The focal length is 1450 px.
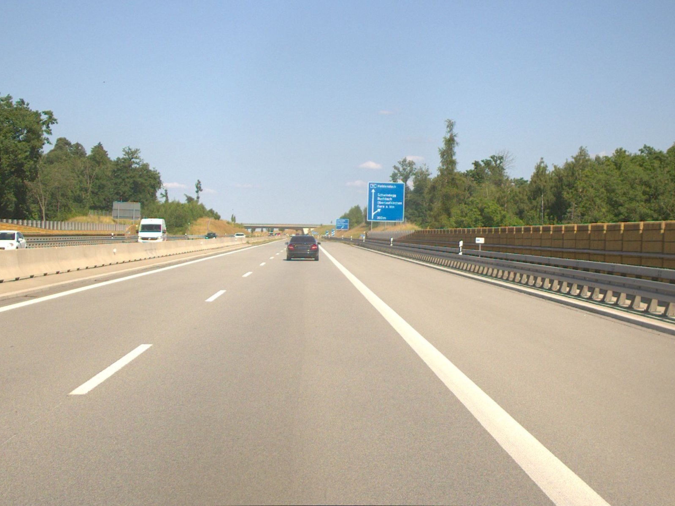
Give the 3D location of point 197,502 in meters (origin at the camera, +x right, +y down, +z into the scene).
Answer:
(-0.79, 1.40, 8.17)

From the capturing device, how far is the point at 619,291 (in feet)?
101

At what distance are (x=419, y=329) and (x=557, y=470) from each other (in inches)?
513

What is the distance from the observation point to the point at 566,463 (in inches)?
380

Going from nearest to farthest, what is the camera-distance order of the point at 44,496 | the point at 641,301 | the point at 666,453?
the point at 44,496 → the point at 666,453 → the point at 641,301

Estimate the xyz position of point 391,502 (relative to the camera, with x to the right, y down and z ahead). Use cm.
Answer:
(30, 141, 819)

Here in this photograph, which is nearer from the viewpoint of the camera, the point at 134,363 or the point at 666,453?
the point at 666,453

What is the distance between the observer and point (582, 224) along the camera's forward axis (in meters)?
41.7

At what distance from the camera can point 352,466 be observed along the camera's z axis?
372 inches

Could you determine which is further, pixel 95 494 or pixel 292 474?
pixel 292 474

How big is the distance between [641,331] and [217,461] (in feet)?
46.1

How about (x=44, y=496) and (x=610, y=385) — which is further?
(x=610, y=385)

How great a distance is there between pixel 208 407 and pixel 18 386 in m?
2.49

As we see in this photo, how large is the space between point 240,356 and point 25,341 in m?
3.42

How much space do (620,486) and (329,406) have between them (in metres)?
4.23

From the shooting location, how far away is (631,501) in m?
8.24

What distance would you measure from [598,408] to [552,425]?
49.1 inches

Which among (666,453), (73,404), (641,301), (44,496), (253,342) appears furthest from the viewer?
(641,301)

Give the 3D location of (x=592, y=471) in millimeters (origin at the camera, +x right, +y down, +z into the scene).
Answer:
(1639, 1391, 9290)

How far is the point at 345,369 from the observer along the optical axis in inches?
635

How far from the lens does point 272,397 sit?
13305mm

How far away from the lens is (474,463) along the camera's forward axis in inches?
379

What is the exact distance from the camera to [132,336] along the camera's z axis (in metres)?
20.5
